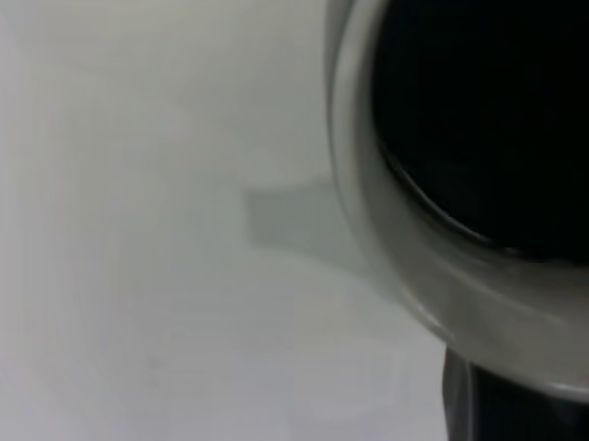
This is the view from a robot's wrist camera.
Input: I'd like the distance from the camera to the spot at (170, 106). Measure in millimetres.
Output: 192
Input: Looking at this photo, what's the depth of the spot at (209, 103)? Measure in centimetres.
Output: 18.9
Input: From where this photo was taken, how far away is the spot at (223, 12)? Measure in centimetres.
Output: 17.4
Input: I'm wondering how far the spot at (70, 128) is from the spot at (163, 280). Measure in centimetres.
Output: 6.5
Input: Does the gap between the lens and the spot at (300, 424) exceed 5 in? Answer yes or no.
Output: Yes.
